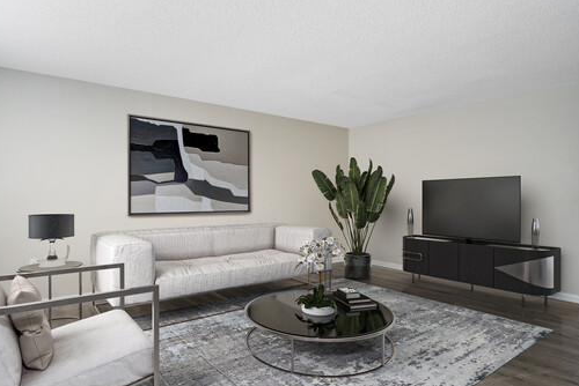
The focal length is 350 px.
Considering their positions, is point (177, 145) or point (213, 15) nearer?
point (213, 15)

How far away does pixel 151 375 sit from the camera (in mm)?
1608

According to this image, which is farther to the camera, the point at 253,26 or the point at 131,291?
the point at 253,26

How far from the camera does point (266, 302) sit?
278 cm

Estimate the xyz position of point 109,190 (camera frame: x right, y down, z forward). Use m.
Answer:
(-2.06, -0.03, 3.86)

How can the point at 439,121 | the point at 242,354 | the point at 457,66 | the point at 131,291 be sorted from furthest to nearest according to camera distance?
1. the point at 439,121
2. the point at 457,66
3. the point at 242,354
4. the point at 131,291

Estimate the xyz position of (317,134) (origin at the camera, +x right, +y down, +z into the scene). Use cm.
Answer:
(46, -98, 596)

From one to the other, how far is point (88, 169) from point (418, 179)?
177 inches

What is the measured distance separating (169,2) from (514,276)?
4.22m

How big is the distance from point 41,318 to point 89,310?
223 centimetres

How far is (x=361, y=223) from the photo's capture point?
4973 mm

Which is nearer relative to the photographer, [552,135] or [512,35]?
[512,35]

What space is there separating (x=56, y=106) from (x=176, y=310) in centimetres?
248

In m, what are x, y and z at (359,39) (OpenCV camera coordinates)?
(0.56, -1.23, 2.89)

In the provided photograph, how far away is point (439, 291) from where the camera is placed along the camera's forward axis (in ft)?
14.0

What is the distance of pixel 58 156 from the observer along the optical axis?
11.7 feet

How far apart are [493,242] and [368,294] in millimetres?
1696

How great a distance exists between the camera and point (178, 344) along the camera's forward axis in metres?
2.57

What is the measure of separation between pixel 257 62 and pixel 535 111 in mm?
3348

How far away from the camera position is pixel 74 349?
156 cm

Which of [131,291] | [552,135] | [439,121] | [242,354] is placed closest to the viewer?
[131,291]

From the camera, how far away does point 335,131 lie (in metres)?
6.24

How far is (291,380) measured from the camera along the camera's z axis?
6.89 feet
